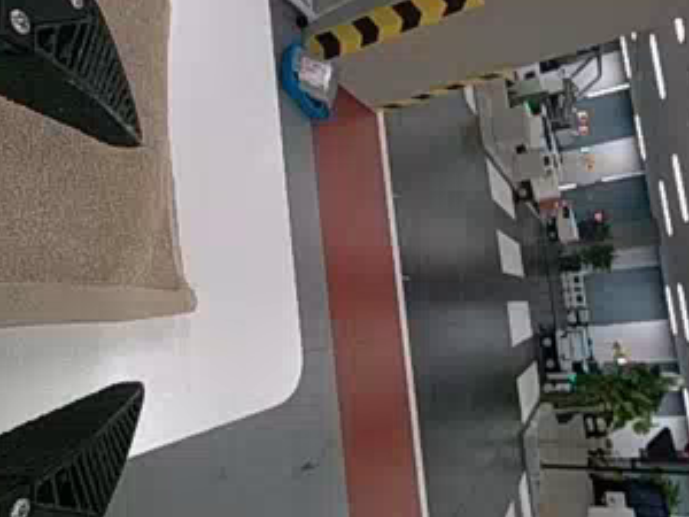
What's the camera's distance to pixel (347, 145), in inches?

Approximately 101.8 in.

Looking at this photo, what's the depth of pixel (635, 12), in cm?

Estimated at 219.4 cm.

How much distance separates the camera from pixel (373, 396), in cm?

That's 243.4 cm.

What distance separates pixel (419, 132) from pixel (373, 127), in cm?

It's about 102.2 cm.

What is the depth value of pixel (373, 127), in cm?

Around 297.2 cm.

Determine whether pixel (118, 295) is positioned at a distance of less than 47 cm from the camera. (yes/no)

Yes.

